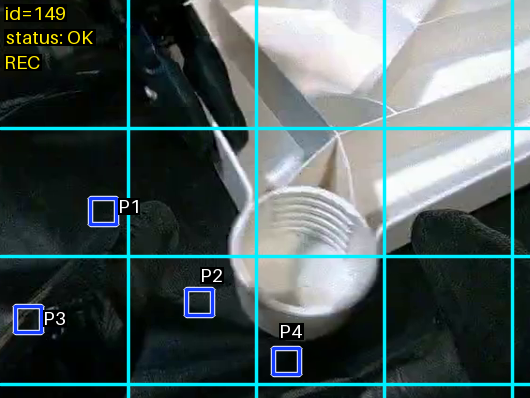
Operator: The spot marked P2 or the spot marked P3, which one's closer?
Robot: the spot marked P3
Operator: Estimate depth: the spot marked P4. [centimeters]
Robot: about 14.6 cm
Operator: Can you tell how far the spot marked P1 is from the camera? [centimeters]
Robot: about 18.7 cm
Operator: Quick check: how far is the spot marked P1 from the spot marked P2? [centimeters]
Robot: about 7.1 cm
